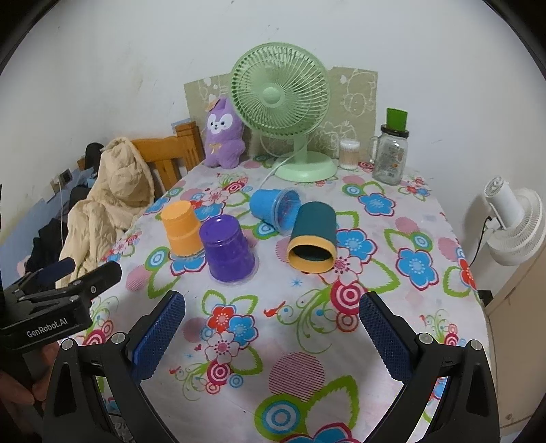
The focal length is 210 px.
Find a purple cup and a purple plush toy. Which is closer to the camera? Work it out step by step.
Purple cup: pixel (230, 257), depth ≈ 25.8 cm
Purple plush toy: pixel (224, 147), depth ≈ 55.2 cm
Compare the depths: 25.8 < 55.2
Closer: purple cup
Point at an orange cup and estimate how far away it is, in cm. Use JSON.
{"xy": [181, 222], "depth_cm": 29.3}
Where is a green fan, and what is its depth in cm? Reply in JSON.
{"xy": [279, 88], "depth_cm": 31.9}
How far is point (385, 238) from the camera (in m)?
0.320
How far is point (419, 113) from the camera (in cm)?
41.5
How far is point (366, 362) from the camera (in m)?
0.183
